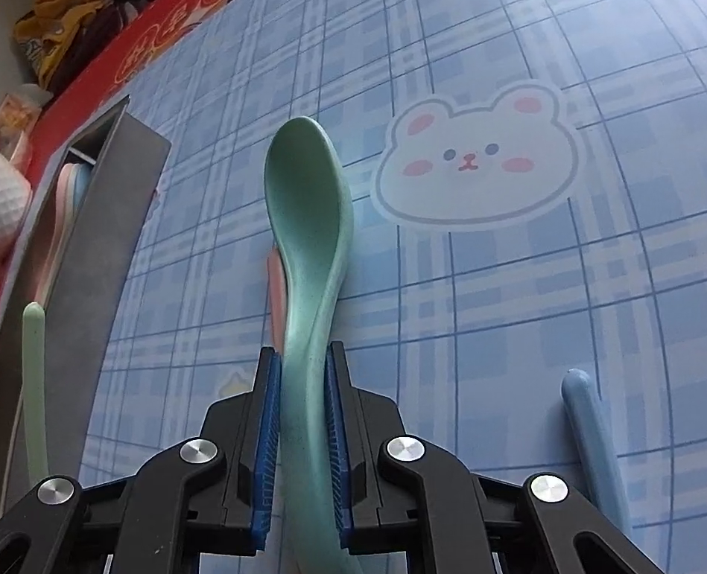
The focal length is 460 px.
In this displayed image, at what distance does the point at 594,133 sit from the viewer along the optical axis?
0.11 meters

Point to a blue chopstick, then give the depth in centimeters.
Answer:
[595, 444], 8.1 centimeters

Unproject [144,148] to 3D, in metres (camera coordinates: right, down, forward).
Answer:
(-0.118, -0.078, 0.233)

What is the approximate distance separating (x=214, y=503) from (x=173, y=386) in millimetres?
111

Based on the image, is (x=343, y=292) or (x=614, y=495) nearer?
(x=614, y=495)

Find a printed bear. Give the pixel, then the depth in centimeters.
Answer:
(480,165), 12.8 centimeters

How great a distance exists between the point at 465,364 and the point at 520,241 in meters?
0.03

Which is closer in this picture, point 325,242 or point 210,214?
point 325,242

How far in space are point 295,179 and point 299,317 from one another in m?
0.05

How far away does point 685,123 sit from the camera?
0.307ft

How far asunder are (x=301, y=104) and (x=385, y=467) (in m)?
0.16

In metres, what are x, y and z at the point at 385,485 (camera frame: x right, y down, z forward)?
(0.006, 0.036, 0.078)

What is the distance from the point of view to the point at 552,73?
0.403ft

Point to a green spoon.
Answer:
(312, 236)

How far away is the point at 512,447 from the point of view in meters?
0.10

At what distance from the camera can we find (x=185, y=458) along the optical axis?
3.00 inches

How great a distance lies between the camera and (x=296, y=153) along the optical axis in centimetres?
14.3

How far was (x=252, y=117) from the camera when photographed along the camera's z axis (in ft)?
0.69

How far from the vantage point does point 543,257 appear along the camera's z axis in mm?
109

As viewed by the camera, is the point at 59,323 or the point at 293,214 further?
the point at 59,323
